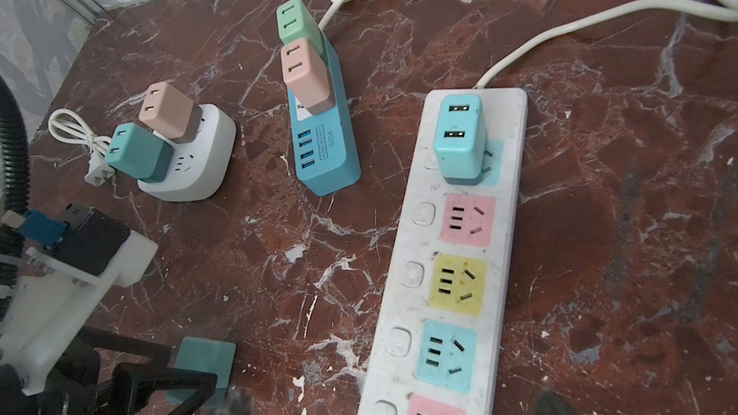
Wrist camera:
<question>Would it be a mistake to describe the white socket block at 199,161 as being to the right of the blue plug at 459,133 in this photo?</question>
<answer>yes</answer>
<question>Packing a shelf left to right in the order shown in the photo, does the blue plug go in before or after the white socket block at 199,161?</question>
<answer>after</answer>
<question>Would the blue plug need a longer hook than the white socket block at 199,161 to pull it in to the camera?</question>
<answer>no</answer>
